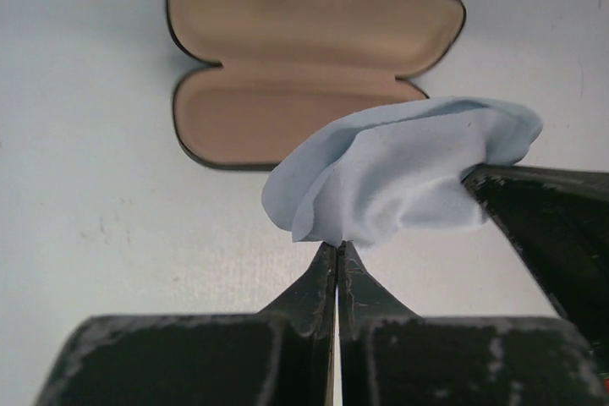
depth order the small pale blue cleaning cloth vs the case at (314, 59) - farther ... case
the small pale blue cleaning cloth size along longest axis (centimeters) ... 11.7
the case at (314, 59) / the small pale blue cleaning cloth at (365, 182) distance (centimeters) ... 11.2
